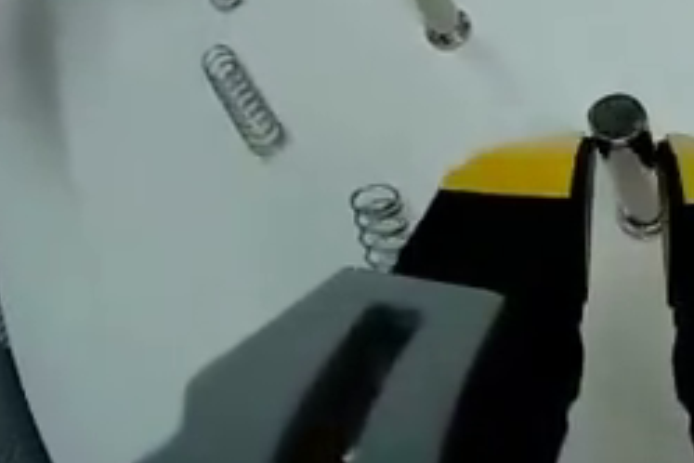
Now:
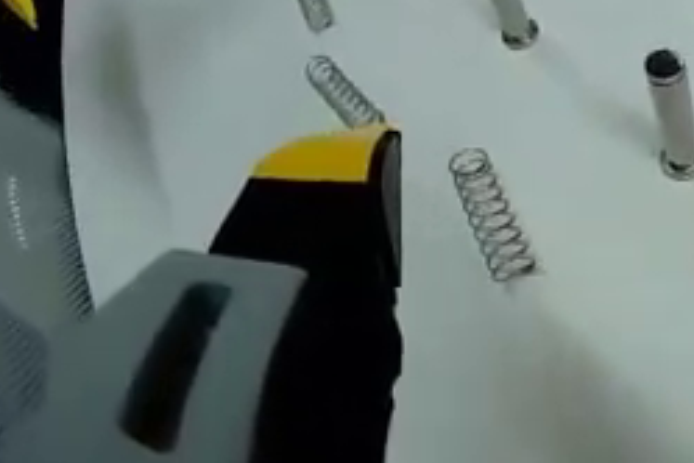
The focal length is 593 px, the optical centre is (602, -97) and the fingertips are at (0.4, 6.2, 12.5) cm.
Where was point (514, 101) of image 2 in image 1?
[432, 115]
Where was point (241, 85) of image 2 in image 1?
[143, 71]
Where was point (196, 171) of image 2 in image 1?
[100, 166]
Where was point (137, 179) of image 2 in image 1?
[53, 170]
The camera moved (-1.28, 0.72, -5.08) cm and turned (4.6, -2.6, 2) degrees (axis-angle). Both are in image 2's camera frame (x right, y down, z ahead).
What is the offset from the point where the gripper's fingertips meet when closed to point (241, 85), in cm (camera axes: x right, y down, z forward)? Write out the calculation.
In image 1: (143, 71)
Lens distortion: too large to triangulate
Estimated depth: about 26.3 cm
Right of the camera: about -19.4 cm
Down from the camera: about 9.8 cm
Offset = (right, down, depth) - fingertips = (-19.4, 9.8, 26.3) - (0.4, 6.2, 12.5) = (-19.8, 3.6, 13.8) cm
Between the fingers? no
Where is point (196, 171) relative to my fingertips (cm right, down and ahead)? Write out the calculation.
In image 1: (100, 166)
Lens distortion: too large to triangulate
Estimated depth: about 21.4 cm
Right of the camera: about -19.7 cm
Down from the camera: about 13.0 cm
Offset = (right, down, depth) - fingertips = (-19.7, 13.0, 21.4) - (0.4, 6.2, 12.5) = (-20.1, 6.8, 8.9) cm
Between the fingers? no
